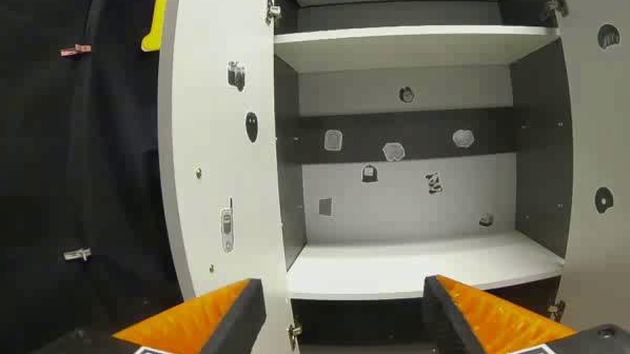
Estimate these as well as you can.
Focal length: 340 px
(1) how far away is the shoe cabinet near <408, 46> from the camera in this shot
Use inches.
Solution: 20.6 inches
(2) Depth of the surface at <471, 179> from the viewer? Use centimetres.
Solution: 70.5 centimetres
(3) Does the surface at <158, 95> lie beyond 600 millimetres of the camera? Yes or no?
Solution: no
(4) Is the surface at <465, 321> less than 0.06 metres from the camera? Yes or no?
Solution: no
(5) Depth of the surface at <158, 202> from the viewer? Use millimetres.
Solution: 939 millimetres
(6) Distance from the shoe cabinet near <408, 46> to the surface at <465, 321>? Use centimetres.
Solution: 53.7 centimetres
